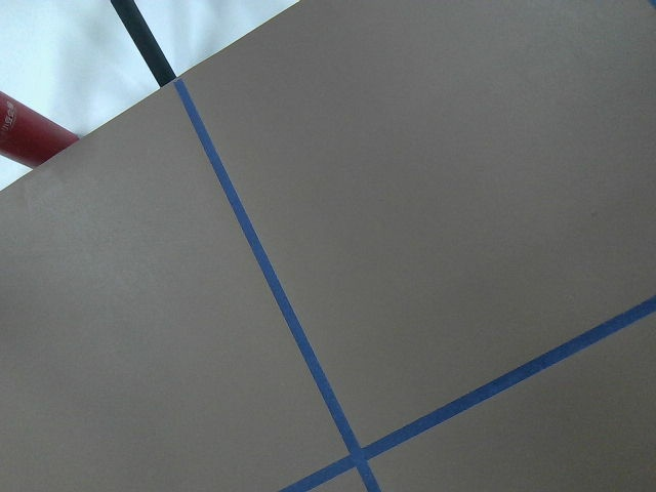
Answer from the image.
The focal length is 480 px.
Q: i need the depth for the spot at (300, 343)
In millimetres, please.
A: Estimated at 409 mm.
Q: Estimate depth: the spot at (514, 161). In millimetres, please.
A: I'd estimate 399 mm.
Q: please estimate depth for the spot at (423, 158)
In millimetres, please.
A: Its depth is about 416 mm.
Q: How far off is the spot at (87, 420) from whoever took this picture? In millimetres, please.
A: Estimated at 439 mm.
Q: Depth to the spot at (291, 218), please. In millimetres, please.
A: Roughly 432 mm from the viewpoint.
